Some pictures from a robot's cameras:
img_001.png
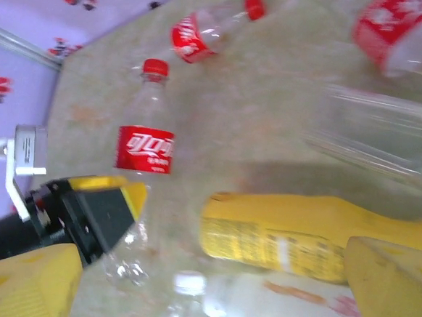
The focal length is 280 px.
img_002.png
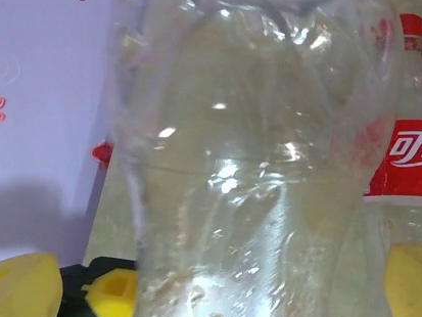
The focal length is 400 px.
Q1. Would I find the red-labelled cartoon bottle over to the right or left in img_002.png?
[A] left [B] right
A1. B

